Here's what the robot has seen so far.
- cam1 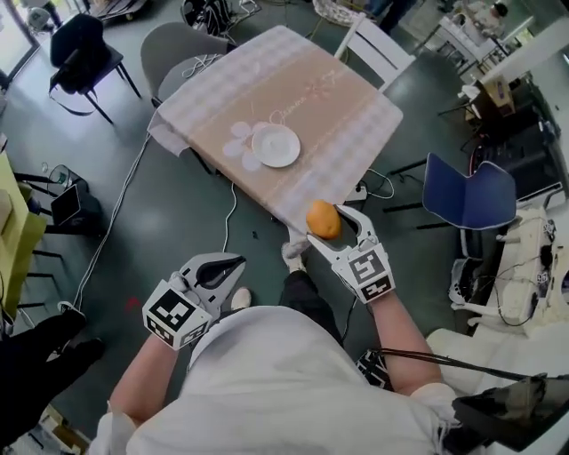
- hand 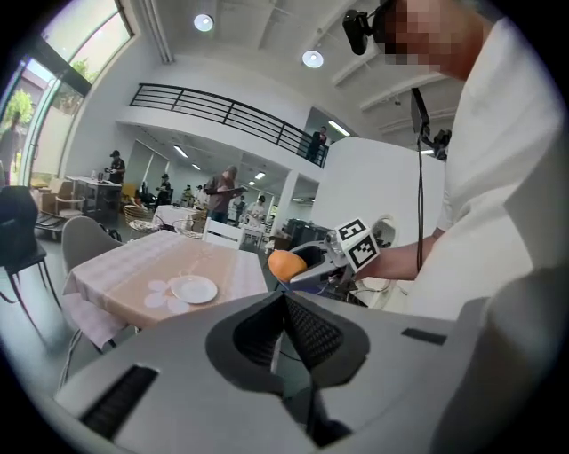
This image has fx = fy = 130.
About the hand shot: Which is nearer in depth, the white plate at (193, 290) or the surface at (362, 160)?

The white plate at (193, 290).

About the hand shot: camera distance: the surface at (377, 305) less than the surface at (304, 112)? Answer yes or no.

Yes.

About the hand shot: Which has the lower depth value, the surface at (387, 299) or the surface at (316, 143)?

The surface at (387, 299).

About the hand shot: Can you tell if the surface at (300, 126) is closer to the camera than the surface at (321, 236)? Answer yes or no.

No.

